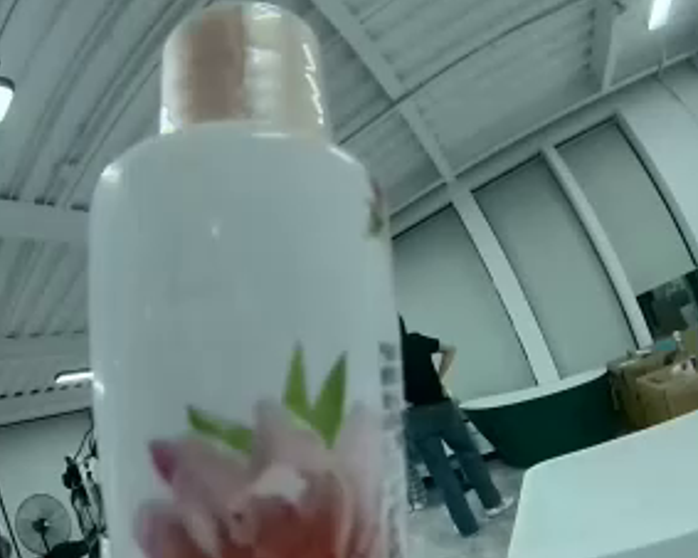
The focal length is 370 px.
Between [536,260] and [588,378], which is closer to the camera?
[588,378]

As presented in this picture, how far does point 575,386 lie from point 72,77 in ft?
12.595

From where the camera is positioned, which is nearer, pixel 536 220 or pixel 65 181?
pixel 65 181

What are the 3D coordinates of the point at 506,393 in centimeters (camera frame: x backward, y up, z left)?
(-348.8, -105.2, -158.0)

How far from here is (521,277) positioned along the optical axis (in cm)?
378.7

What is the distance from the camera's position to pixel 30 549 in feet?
8.935

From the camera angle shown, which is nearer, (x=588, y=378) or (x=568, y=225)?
(x=588, y=378)

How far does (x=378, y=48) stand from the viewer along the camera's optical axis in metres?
2.378

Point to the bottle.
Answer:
(252, 502)

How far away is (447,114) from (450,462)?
2797 mm

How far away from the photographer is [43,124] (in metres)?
1.616

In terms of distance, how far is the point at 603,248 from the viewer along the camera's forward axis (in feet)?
11.051

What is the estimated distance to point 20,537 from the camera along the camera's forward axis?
2.728 meters

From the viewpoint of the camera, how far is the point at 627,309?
10.533ft

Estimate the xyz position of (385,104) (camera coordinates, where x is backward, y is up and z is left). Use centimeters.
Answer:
(-289.8, 132.1, -29.6)

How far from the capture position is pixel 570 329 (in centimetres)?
349.9

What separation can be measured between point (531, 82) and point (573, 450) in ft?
10.326

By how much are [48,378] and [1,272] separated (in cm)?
274.1
